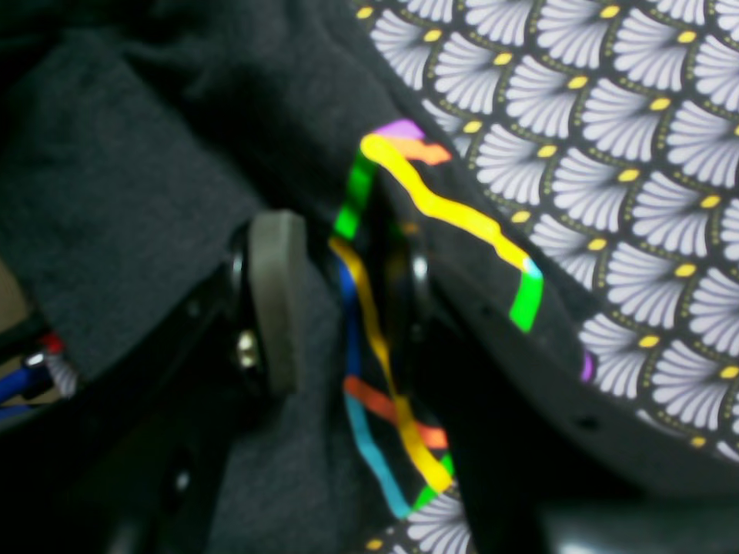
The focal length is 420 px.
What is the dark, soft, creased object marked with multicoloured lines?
It is a piece of dark cloth that appears to be a garment.
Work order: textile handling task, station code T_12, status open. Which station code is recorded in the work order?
The recorded station code is T_12.
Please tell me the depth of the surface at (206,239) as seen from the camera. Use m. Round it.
0.14m.
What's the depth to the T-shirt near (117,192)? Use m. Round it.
0.14m.
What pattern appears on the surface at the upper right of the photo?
It bears a repeating pattern of pale, fan-shaped scallops with small yellow accents on a dark background.
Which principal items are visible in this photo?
The photo shows a dark piece of fabric, a patterned surface and the two fingers of a gripper.
